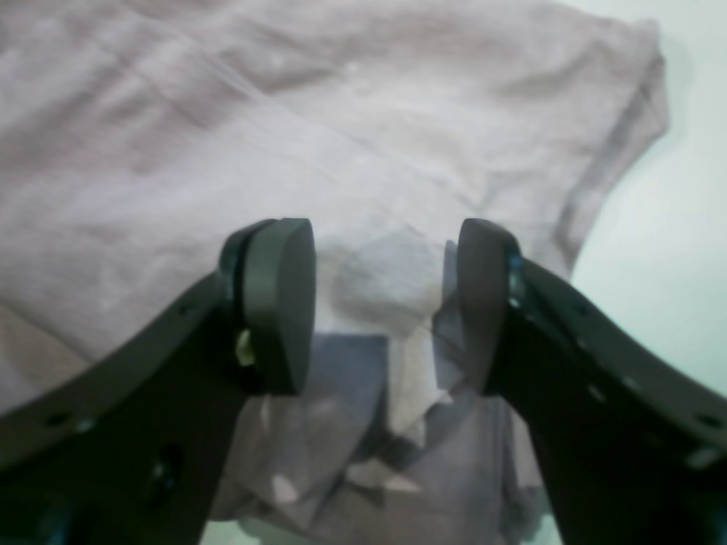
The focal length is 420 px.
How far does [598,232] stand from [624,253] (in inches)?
0.49

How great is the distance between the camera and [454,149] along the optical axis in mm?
141

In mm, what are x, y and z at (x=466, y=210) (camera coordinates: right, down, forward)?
(36, -21, 141)

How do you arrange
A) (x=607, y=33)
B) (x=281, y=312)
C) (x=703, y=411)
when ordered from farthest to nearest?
1. (x=607, y=33)
2. (x=281, y=312)
3. (x=703, y=411)

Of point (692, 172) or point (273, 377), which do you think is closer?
point (273, 377)

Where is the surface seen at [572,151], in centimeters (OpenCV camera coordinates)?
(7.3, -4.2, 13.7)

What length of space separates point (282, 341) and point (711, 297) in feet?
0.502

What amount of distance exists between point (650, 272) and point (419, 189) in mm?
89

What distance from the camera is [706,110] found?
13.4cm

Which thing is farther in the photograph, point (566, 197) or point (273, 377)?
point (566, 197)

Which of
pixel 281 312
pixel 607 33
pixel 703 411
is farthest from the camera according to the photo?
pixel 607 33

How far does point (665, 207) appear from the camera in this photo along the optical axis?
5.39 inches

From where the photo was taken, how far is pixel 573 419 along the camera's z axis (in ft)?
0.214

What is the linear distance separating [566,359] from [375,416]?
0.263 feet

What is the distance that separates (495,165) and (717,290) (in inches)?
3.72

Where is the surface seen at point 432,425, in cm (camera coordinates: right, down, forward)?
(2.3, 4.9, 13.2)

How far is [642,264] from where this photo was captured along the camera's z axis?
139mm

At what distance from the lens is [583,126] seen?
136 millimetres

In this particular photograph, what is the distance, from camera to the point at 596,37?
0.437 ft

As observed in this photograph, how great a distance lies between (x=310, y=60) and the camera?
0.473ft

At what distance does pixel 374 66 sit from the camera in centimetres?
14.3

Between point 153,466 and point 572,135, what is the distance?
0.148m

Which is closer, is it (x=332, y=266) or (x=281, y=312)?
(x=281, y=312)
